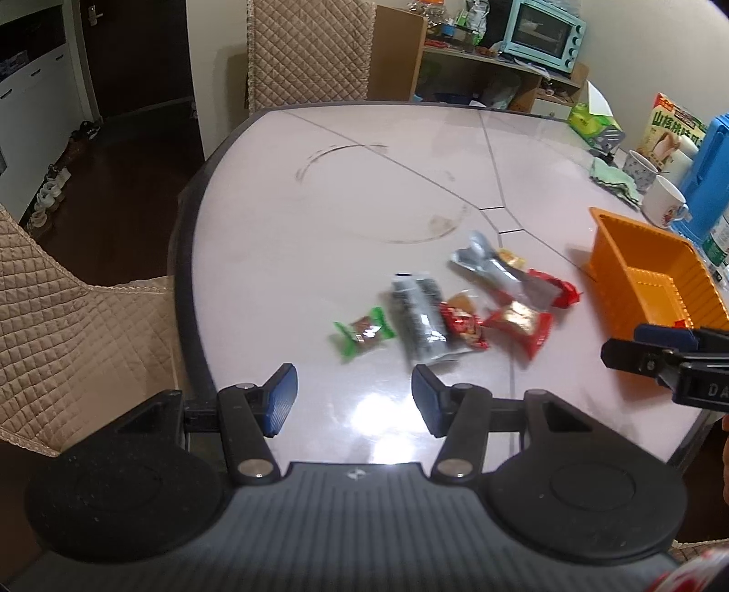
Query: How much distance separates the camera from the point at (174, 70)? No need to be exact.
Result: Approximately 1.97 metres
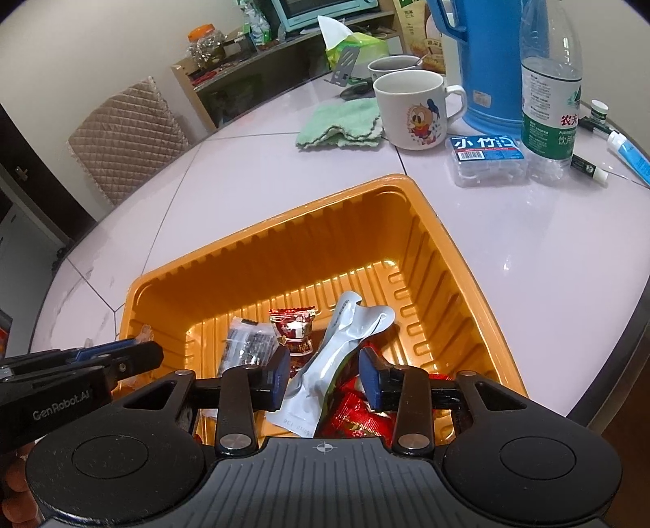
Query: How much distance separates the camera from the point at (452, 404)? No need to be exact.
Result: Approximately 0.08 metres
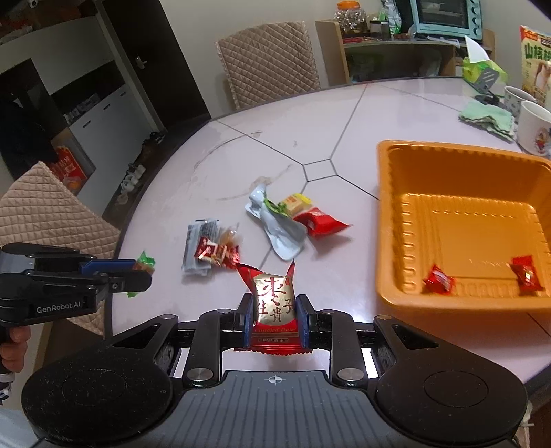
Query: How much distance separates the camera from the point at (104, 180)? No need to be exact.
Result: Approximately 1.94 metres
